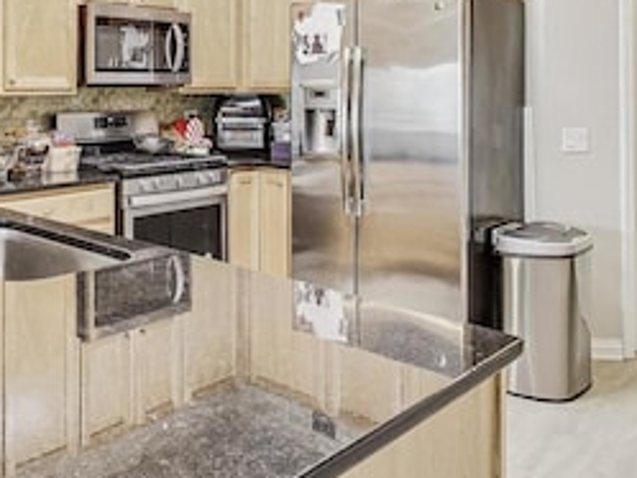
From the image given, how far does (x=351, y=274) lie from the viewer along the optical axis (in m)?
3.96

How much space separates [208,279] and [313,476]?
0.83 m

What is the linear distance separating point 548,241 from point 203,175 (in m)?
1.67

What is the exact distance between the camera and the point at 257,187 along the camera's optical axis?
433 centimetres

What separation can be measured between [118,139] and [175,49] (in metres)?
0.66

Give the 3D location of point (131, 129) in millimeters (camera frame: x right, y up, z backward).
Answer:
(-1163, 681, -4461)

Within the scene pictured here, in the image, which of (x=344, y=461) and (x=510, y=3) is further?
(x=510, y=3)

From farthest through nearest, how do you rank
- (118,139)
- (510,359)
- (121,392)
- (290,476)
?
(118,139)
(510,359)
(121,392)
(290,476)

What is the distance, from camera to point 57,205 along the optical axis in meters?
3.22

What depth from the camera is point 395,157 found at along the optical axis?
3.73 meters

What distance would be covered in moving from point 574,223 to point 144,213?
2201 mm

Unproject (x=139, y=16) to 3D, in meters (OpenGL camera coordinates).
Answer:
(-0.97, 1.22, -3.85)

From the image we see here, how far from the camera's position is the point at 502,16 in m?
3.82

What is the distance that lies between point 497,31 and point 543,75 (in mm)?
468

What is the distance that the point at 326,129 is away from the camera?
3.94 m

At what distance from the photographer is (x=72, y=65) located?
359 centimetres

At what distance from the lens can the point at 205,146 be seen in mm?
4502

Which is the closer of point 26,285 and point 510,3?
point 26,285

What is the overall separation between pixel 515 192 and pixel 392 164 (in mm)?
716

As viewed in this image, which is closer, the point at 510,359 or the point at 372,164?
the point at 510,359

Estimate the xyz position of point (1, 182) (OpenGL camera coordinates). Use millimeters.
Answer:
(-1481, 247, -3236)

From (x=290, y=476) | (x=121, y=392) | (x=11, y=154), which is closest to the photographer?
(x=290, y=476)

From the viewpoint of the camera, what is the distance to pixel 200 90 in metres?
4.65
